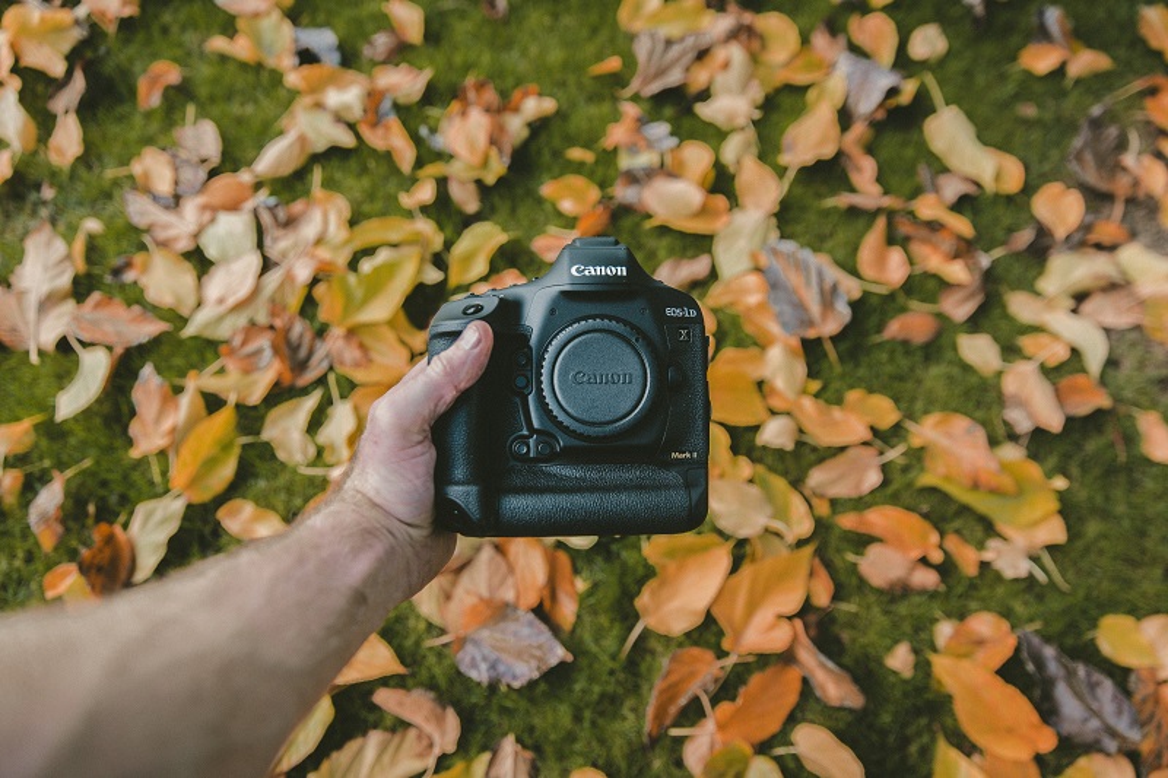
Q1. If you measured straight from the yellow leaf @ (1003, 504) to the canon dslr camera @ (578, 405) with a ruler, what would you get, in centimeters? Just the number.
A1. 41

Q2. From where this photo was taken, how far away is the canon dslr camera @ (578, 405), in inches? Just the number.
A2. 27

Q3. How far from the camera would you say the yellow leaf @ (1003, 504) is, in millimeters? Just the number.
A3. 897

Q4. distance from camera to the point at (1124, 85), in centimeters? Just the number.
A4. 106

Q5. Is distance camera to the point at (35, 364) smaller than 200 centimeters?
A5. Yes.

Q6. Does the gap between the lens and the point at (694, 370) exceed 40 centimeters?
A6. Yes.

